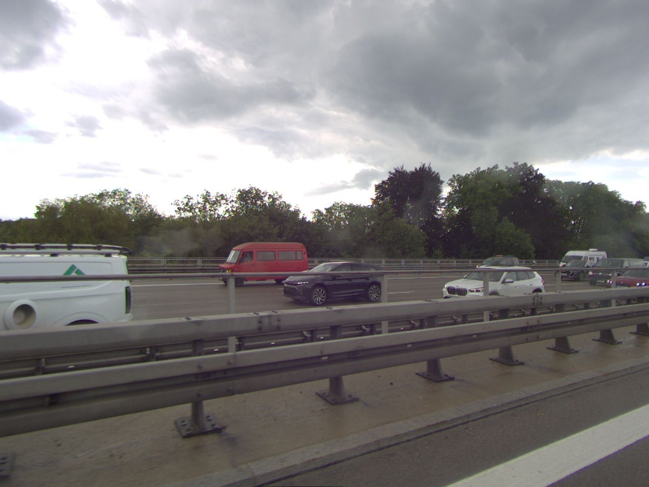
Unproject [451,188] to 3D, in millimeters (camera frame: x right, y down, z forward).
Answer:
(21445, -8916, 69060)

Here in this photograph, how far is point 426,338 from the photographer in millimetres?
4148

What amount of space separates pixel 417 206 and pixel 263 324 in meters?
71.3

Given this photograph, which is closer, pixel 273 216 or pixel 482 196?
pixel 273 216

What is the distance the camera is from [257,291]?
18.5 meters

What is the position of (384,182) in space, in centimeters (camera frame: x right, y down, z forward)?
(1154, -1135, 7854)

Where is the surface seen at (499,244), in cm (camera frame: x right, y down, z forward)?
(2757, 24, 6448)

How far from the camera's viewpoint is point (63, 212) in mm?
38522

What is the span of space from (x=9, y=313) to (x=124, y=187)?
7039 cm

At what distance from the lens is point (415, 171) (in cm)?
7592

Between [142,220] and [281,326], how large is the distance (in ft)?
177

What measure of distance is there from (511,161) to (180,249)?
57102 mm

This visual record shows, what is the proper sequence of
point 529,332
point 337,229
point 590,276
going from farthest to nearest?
point 337,229
point 590,276
point 529,332

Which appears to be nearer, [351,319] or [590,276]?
[351,319]

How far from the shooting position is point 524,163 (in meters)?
68.1

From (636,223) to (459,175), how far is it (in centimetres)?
4052

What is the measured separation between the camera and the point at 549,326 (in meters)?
5.33

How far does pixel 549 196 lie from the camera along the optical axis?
67236 millimetres

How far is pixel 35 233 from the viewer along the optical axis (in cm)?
3886

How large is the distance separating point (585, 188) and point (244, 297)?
7985 cm

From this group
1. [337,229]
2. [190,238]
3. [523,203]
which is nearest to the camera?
[190,238]

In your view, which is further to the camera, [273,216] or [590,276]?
[273,216]

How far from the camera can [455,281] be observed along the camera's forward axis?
14981 millimetres
